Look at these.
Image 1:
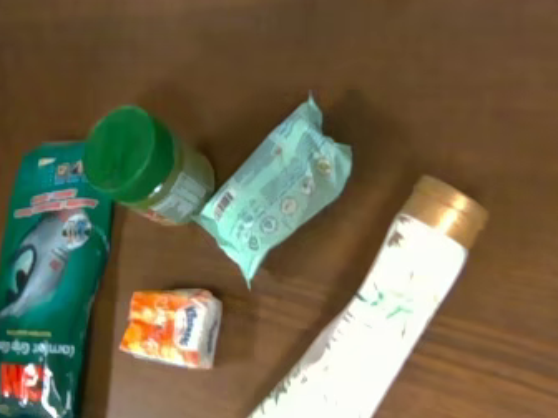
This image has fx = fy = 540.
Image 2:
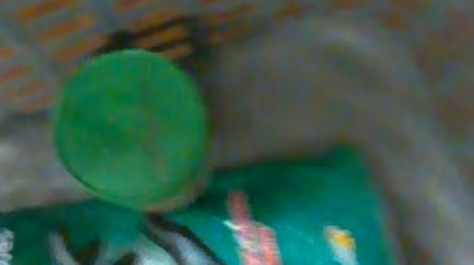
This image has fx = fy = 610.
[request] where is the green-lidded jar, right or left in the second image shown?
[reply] Left.
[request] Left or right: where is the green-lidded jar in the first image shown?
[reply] Left.
